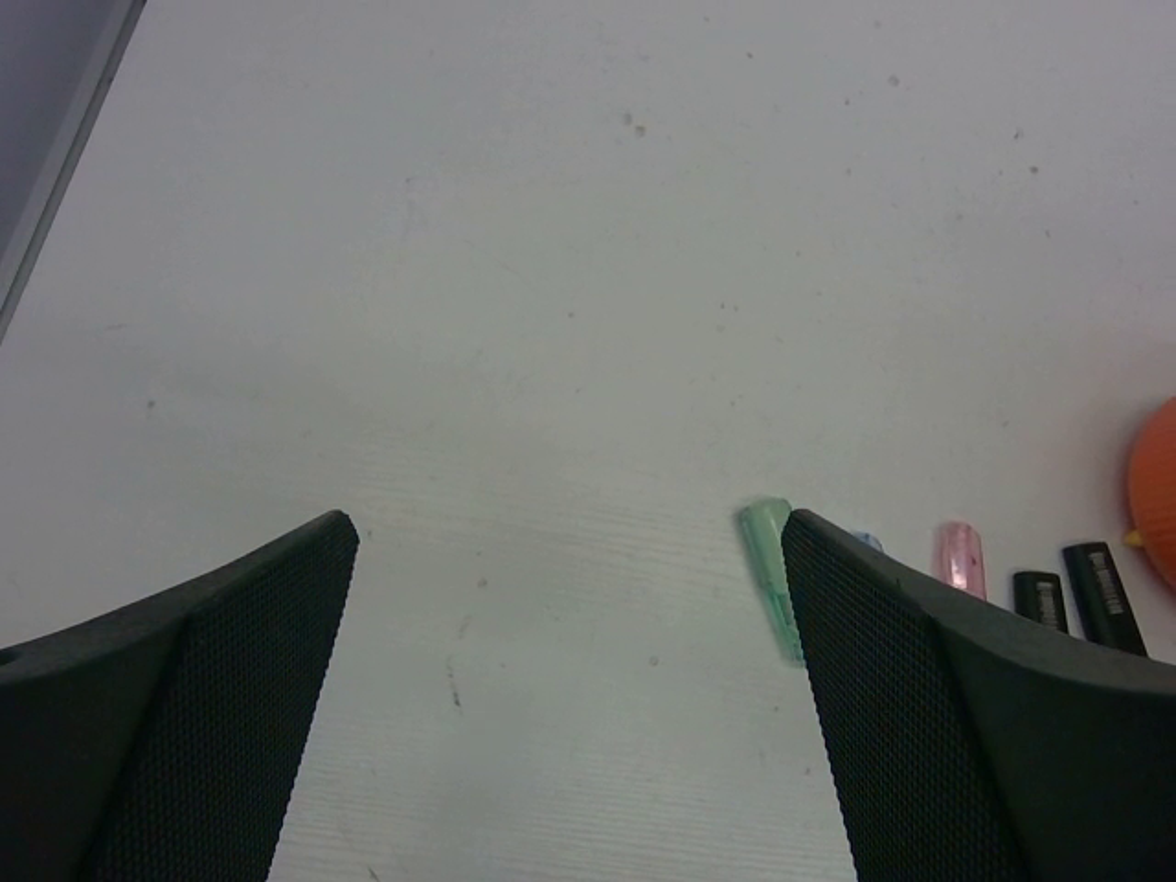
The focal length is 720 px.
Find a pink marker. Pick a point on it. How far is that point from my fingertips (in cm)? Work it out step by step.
Where the fingertips would meet: at (559, 565), depth ≈ 14.8 cm
Pink marker: at (958, 542), depth ≈ 38.0 cm
Ahead = object depth − fingertip depth = 38.0 − 14.8 = 23.2 cm
Right of the fingertips ≈ 19.9 cm
Down from the fingertips ≈ 2.7 cm
Distance = √(ahead² + right² + down²) = √(23.2² + 19.9² + 2.7²) = 30.7 cm
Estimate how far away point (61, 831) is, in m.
0.069
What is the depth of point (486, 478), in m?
0.371
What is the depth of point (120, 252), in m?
0.383
